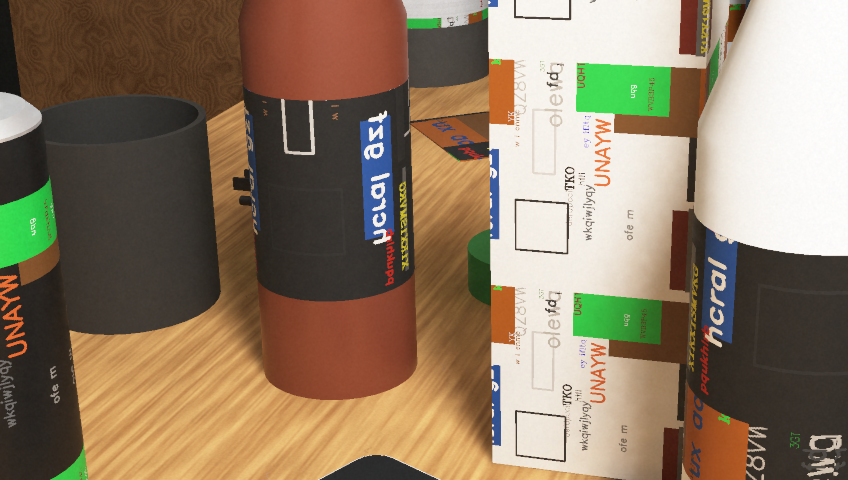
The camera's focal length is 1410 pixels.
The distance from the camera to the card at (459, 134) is 0.834 m.
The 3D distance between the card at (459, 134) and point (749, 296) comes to 0.492 m.
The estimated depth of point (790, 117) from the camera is 0.334 m.
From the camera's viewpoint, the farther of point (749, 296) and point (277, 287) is point (277, 287).
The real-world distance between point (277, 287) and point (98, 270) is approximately 0.098 m.
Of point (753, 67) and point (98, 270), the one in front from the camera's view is point (753, 67).
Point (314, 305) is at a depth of 0.511 m.
